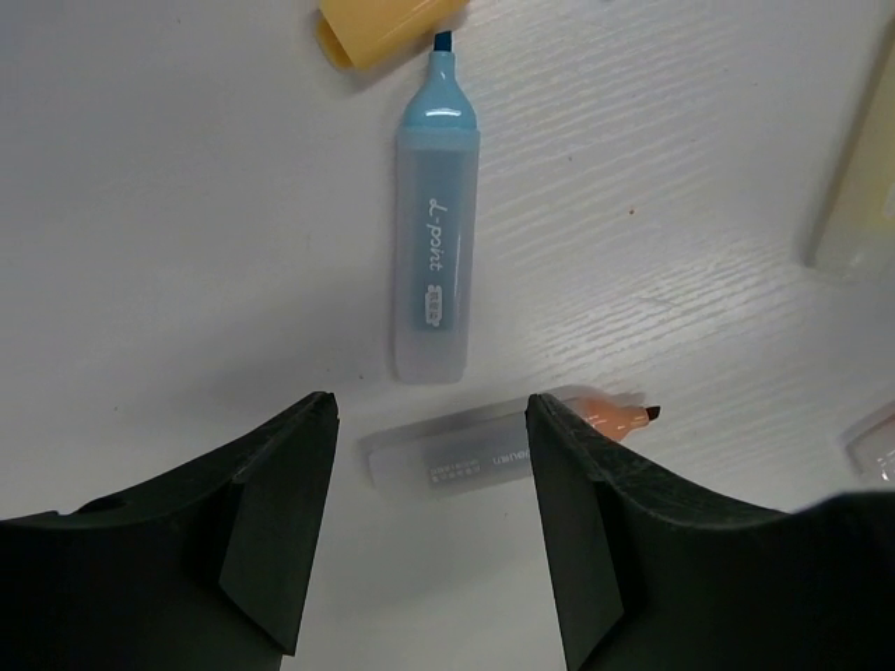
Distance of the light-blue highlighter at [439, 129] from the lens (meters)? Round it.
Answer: around 0.15 m
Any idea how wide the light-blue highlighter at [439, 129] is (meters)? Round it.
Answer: around 0.02 m
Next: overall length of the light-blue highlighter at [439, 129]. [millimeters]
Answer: around 106 mm
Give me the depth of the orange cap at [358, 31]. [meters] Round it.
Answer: around 0.14 m
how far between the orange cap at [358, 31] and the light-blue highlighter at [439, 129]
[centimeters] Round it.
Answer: around 3 cm
